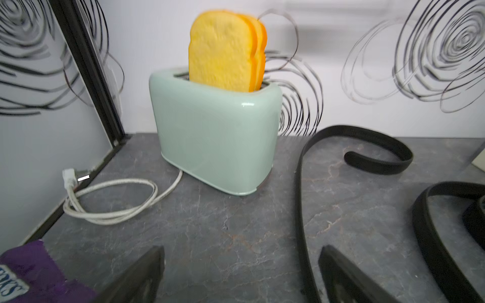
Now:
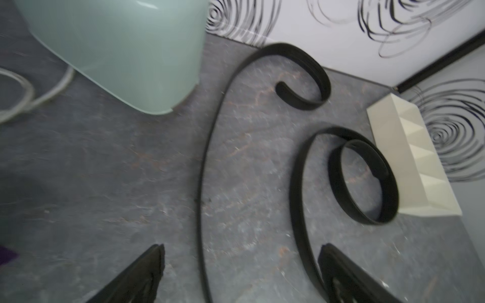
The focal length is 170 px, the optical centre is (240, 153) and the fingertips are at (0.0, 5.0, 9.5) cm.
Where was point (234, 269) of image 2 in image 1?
out of view
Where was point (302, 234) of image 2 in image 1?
out of view
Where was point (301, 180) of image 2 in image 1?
[446, 256]
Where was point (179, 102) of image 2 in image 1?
[262, 181]
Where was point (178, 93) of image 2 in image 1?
[261, 174]
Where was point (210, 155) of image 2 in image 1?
[305, 231]
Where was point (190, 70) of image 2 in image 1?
[268, 155]
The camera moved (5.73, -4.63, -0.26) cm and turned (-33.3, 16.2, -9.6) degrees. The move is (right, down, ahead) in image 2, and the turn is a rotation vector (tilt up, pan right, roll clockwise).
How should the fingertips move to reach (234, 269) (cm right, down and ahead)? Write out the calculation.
In image 1: out of view, so can't triangulate
Estimated depth ~ 24.2 cm
Right of the camera ~ -0.9 cm
Down from the camera ~ 15.5 cm
From the fingertips = (right, down, depth) - fingertips = (-0.9, 15.5, 24.2) - (0.0, 5.0, 9.5) = (-0.9, 10.5, 14.7) cm
Between the fingers? no
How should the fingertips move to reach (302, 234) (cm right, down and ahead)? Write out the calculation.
In image 1: out of view, so can't triangulate
Estimated depth ~ 28.2 cm
Right of the camera ~ 10.3 cm
Down from the camera ~ 12.6 cm
From the fingertips = (right, down, depth) - fingertips = (10.3, 12.6, 28.2) - (0.0, 5.0, 9.5) = (10.3, 7.6, 18.7) cm
Between the fingers? no
